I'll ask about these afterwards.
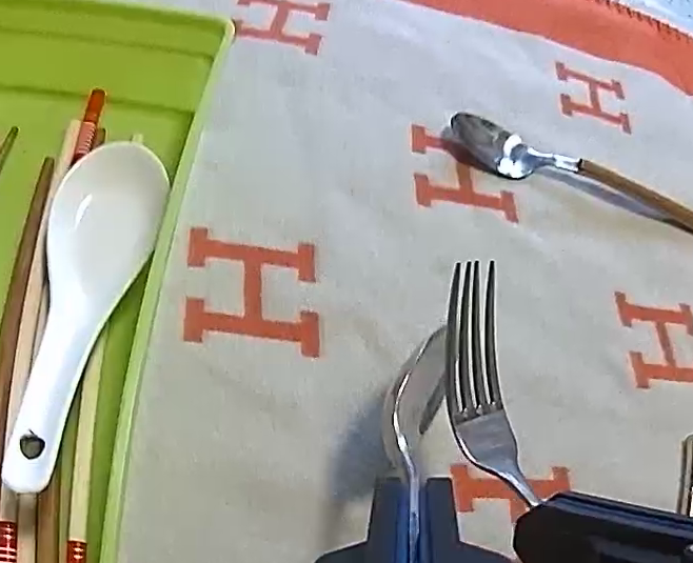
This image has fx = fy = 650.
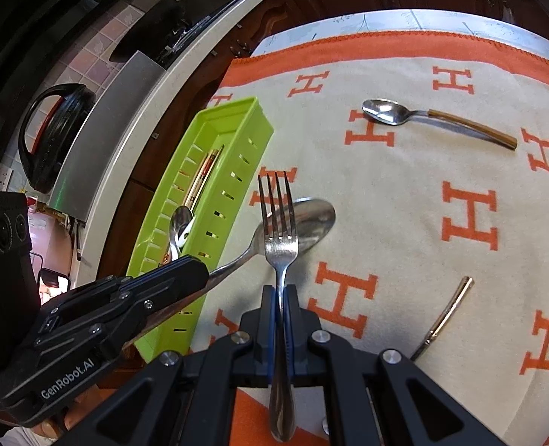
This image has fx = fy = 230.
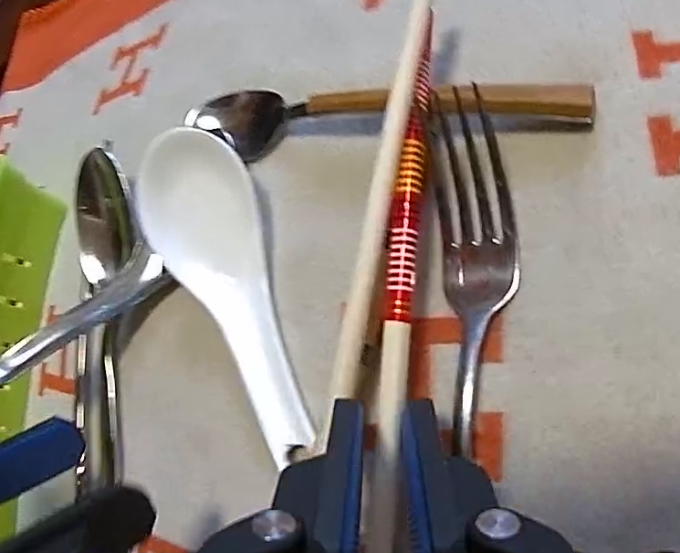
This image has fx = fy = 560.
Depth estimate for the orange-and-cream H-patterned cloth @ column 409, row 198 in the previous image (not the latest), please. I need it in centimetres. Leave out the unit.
15
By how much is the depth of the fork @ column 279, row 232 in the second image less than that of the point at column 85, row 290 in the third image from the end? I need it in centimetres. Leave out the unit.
5
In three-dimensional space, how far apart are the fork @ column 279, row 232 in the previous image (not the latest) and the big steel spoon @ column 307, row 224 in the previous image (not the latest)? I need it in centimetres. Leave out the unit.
3
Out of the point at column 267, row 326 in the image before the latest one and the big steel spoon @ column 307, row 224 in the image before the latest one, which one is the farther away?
big steel spoon @ column 307, row 224 in the image before the latest one
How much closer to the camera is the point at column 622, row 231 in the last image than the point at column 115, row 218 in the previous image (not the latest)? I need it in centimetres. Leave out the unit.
22
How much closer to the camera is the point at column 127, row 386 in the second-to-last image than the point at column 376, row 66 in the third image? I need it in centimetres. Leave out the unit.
13
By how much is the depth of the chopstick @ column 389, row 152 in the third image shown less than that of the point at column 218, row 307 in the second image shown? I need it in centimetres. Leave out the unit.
7
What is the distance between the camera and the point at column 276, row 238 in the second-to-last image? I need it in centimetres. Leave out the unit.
14
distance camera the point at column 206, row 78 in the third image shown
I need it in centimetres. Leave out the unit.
23
